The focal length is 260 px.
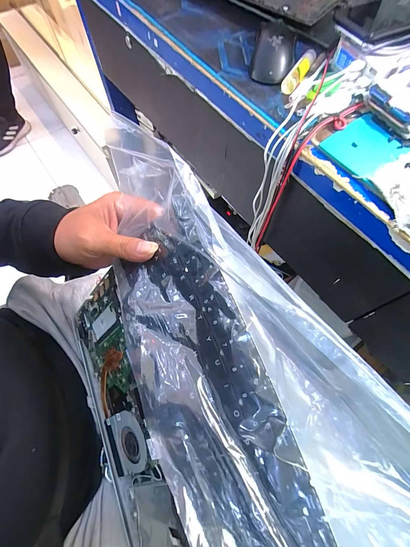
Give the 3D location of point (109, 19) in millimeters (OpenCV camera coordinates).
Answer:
(-209, -552, 609)

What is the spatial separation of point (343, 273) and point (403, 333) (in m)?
0.120

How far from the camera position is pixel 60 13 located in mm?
1372

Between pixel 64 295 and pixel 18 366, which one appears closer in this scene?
pixel 18 366

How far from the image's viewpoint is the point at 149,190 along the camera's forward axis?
0.251m

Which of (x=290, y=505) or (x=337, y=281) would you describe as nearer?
(x=290, y=505)

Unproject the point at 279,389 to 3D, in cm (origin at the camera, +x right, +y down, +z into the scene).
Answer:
(5.1, 7.9, 17.1)

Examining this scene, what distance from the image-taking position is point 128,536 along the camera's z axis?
296mm

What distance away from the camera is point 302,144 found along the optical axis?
364 mm

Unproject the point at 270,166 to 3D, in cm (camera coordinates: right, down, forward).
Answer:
(10.3, -16.5, 41.5)

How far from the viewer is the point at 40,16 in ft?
4.915

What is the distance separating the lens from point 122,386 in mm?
323

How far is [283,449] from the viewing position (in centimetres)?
15.7

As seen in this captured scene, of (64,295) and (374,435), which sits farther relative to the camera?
(64,295)

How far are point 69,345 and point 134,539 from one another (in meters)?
0.258

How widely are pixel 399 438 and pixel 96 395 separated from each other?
0.350 m

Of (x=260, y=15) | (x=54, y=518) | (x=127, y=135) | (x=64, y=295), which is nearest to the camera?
(x=127, y=135)

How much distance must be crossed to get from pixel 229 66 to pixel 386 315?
470mm

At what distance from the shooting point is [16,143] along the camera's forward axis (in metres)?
1.571

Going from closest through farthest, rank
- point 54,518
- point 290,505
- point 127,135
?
point 290,505
point 127,135
point 54,518

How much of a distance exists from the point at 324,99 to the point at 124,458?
56.7cm

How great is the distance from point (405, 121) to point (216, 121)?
29.4 cm

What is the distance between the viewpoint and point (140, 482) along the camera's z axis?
296 millimetres
